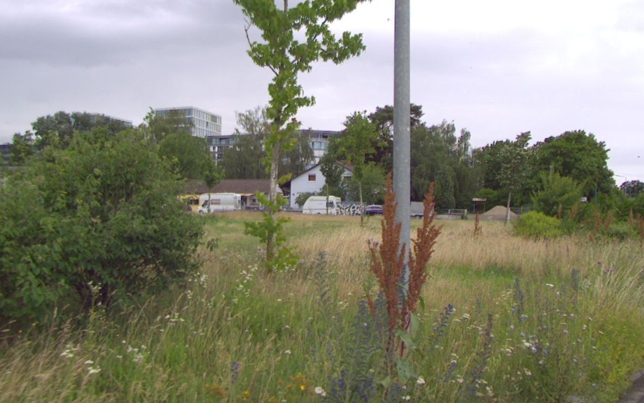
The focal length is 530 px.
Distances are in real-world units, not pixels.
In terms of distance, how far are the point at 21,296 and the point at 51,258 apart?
212 centimetres

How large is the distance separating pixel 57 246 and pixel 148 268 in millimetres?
1336

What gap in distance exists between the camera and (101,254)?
4576mm

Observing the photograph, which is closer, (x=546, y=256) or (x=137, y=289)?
(x=137, y=289)

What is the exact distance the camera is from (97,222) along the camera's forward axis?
202 inches

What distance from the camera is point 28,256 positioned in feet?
12.9

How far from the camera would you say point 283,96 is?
275 inches

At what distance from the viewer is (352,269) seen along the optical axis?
22.2 feet

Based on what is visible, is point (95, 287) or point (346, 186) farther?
point (346, 186)

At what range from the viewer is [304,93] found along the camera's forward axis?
24.0 feet

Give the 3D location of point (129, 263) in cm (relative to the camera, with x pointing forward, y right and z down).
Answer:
(498, -186, 58)

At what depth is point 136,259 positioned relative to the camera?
4852mm

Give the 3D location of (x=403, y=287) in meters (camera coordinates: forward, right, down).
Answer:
(7.90, 1.16, 1.19)

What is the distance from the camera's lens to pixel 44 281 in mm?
4266

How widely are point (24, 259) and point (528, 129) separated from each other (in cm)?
3309

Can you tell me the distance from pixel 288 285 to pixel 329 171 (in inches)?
1683

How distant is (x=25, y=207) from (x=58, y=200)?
75cm

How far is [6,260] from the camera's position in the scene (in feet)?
12.6

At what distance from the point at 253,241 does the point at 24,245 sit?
44.4 feet

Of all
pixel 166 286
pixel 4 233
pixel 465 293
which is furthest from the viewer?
pixel 465 293

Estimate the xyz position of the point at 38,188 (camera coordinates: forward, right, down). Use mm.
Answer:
(4339, -2437, -107)

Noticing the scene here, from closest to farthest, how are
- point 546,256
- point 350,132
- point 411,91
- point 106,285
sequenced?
1. point 411,91
2. point 106,285
3. point 546,256
4. point 350,132

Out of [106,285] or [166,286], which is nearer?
[106,285]
